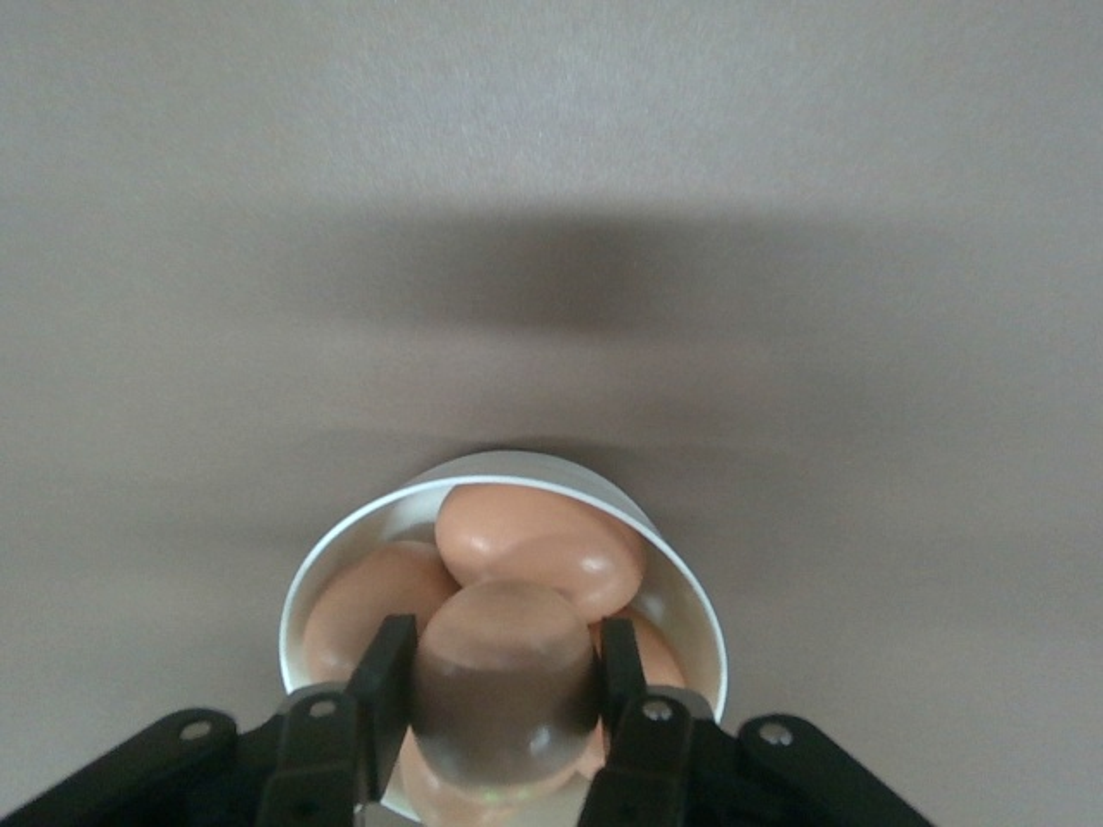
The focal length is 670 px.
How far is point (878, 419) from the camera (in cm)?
19.4
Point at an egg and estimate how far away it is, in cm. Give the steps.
Location: (500, 533)
Opposite edges: (437, 516), (641, 579)
Span in the image = √((641 - 437)² + (579 - 516)²) = 214 px
Physical span ≈ 5.7 cm
Distance = focal length · physical span / span in the image = 670 · 5.7 / 214 = 17.8 cm
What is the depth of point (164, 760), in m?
0.10
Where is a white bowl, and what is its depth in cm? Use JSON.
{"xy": [673, 598], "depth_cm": 19.3}
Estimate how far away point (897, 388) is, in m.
0.19
